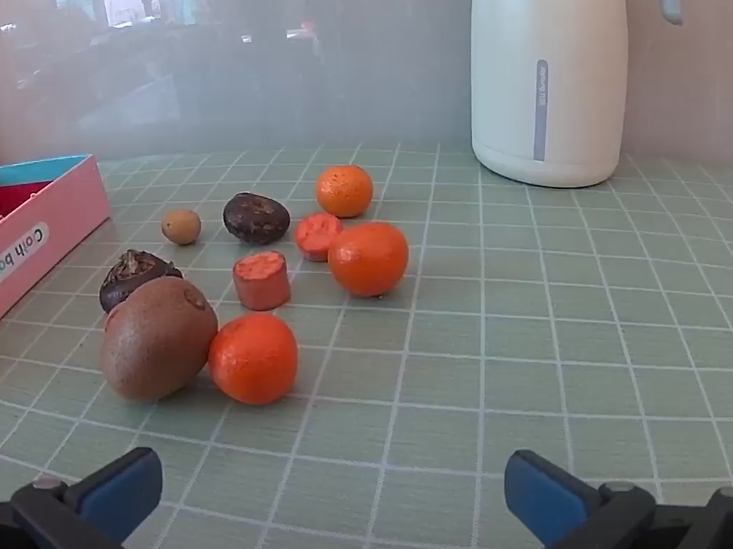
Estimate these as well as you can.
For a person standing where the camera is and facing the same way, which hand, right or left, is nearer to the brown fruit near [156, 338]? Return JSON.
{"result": "left"}
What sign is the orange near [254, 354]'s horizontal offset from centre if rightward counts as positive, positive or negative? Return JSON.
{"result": "negative"}
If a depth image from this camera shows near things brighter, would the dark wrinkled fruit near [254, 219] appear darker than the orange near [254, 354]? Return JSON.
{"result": "yes"}
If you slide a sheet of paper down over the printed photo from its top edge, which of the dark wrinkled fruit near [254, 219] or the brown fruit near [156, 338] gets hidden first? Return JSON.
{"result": "the dark wrinkled fruit"}
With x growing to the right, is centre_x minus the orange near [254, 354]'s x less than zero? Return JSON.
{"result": "no"}
